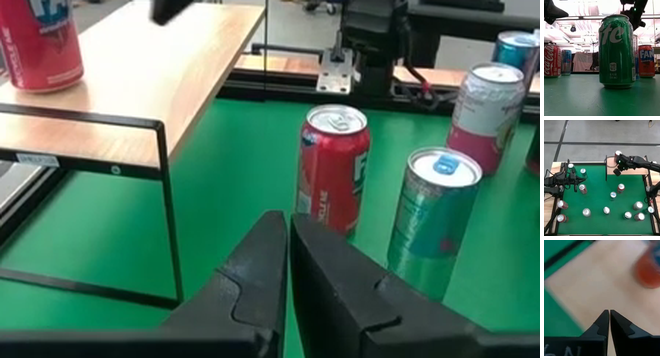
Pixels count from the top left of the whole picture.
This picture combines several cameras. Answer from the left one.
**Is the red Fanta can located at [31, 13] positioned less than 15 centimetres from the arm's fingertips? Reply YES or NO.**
NO

